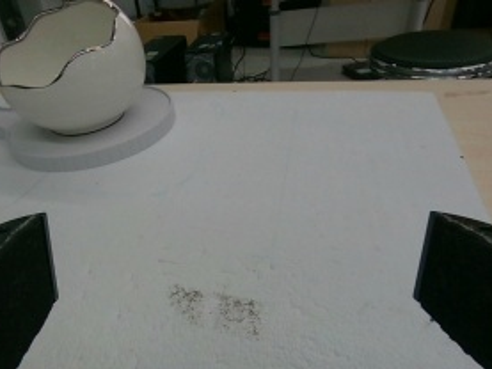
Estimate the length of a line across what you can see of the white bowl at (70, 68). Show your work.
True span ≈ 12.1 cm
Opposite edges: (10, 102), (138, 37)
Span in pixels = √((138 − 10)² + (102 − 37)²) = 144 px
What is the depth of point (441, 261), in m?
0.073
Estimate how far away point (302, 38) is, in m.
1.721
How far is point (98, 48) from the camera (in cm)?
30.1
